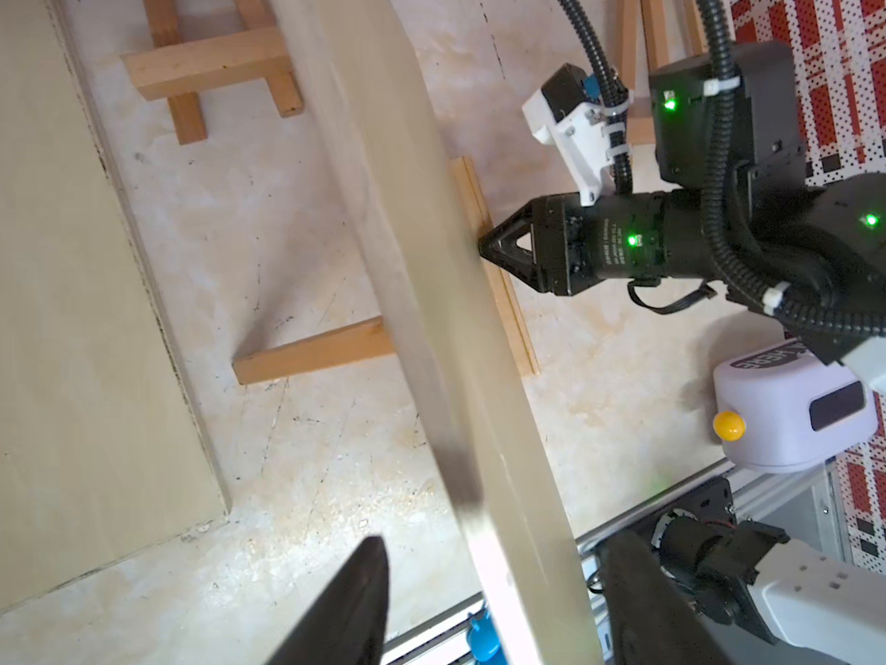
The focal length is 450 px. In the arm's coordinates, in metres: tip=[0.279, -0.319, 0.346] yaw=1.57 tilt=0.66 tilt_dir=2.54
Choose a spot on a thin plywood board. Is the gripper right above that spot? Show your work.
Thin plywood board: at (26, 457)
Going straight down, the gripper lands at: (345, 391)
Gap right in the picture ≈ -0.206 m
Gap up in the picture ≈ -0.029 m
Picture right, in the arm's axes = (cos(yaw), sin(yaw)) = (cos(1.57), sin(1.57)) = (0.001, 1.000)
Picture up, in the arm's axes = (-sin(yaw), cos(yaw)) = (-1.000, 0.001)
Move = gap right · picture right + gap up · picture up = -0.206 · (0.001, 1.000) + (-0.029) · (-1.000, 0.001) = (0.029, -0.206) m
Target = tip + move = (0.279, -0.319) + (0.029, -0.206) = (0.308, -0.525) m
Distance to move = √(0.029² + (-0.206)²) = 0.208 m
Lined up (within 0.02 m)? 0.208 ≥ 0.02, so no
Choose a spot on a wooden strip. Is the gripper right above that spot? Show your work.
Wooden strip: at (191, 129)
Going straight down, the gripper lands at: (345, 391)
Gap right in the picture ≈ -0.116 m
Gap up in the picture ≈ 0.192 m
Picture right, in the arm's axes = (cos(yaw), sin(yaw)) = (cos(1.57), sin(1.57)) = (0.001, 1.000)
Picture up, in the arm's axes = (-sin(yaw), cos(yaw)) = (-1.000, 0.001)
Move = gap right · picture right + gap up · picture up = -0.116 · (0.001, 1.000) + 0.192 · (-1.000, 0.001) = (-0.192, -0.116) m
Target = tip + move = (0.279, -0.319) + (-0.192, -0.116) = (0.087, -0.435) m
Distance to move = √((-0.192)² + (-0.116)²) = 0.224 m
Lined up (within 0.02 m)? 0.224 ≥ 0.02, so no
